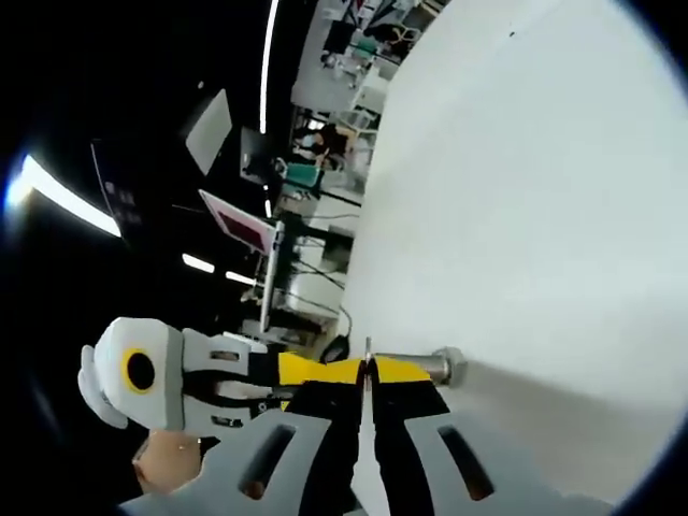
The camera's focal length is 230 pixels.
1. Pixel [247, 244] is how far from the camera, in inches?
approx. 31.3 inches
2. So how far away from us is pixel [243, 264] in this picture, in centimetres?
approx. 471.8 centimetres
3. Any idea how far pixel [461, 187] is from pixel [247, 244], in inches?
approx. 31.4 inches
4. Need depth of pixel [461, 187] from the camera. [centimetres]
approx. 20.1 centimetres
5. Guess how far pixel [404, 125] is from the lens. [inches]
approx. 16.2 inches
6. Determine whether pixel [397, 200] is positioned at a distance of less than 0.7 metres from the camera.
yes
